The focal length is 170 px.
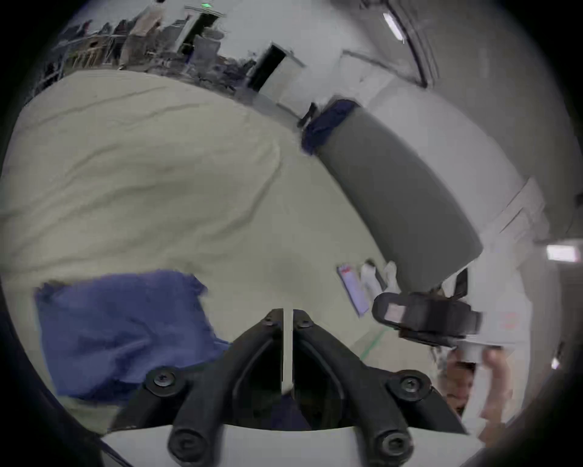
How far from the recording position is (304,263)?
1.448ft

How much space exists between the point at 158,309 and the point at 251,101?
18.861ft

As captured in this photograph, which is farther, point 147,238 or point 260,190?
point 260,190

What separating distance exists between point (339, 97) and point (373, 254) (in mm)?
1189

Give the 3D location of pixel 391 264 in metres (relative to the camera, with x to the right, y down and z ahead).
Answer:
(0.494, 0.151, 0.759)

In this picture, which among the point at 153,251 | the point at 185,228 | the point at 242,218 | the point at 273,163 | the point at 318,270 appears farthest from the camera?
the point at 273,163

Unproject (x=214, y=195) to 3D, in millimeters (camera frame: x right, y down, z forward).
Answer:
(-179, -91, 368)

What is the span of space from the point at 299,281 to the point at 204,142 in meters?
0.502

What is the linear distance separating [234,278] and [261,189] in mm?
309

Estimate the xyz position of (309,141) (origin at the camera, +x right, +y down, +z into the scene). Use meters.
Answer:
(0.131, -0.667, 1.125)

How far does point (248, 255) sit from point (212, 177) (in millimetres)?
227

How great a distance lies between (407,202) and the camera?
0.753m

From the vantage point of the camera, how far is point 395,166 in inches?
31.41

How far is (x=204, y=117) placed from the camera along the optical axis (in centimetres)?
55.0

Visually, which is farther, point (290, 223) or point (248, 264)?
point (290, 223)

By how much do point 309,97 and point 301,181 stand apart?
7811 millimetres

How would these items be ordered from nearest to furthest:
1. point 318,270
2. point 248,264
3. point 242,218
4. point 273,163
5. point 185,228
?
point 185,228 < point 248,264 < point 242,218 < point 318,270 < point 273,163

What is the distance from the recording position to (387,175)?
0.831 metres

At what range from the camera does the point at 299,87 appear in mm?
5518

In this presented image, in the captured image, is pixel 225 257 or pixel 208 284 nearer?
pixel 208 284

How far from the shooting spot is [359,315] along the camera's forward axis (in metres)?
0.460

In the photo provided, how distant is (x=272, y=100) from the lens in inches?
227.27

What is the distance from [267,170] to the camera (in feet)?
1.998
